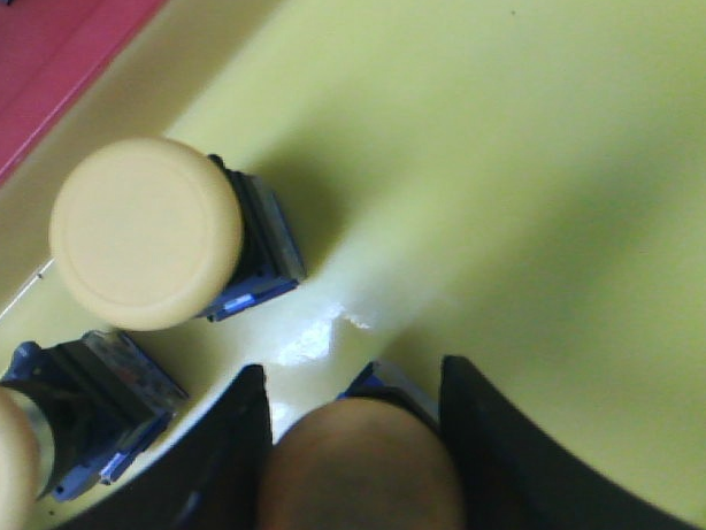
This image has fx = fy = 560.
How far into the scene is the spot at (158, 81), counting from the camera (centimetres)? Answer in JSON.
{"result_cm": 17.6}
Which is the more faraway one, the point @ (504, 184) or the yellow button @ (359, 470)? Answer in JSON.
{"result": "point @ (504, 184)"}
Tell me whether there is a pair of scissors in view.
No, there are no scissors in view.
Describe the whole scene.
Three objects with round, button-like caps and dark blue and black bases sit on a shiny yellow surface. Two black gripper fingers reach in from the bottom edge, on either side of one of the caps. A pinkish-red area fills the top left corner.
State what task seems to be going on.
The gripper seems to be picking up or placing one of the round-capped, button-like parts on the yellow surface.
